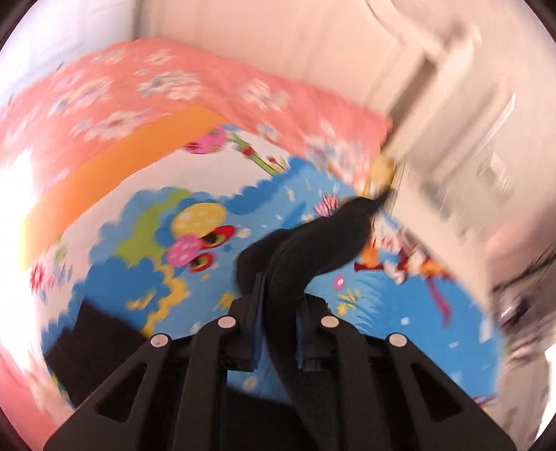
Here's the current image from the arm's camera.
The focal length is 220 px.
### Do you have the pink flowered blanket in sight?
Yep.

### Tell me the distance between the camera and pixel (x=356, y=348). In meters, please. Number only.
0.060

### Tell which is farther away: the orange strip @ (x=130, y=159) or pixel (x=266, y=137). If it isn't there, say "n/a".
pixel (x=266, y=137)

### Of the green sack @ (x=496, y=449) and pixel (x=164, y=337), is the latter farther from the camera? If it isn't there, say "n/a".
n/a

### Find the depth of pixel (x=134, y=320). In meters, please. Number only.
0.207

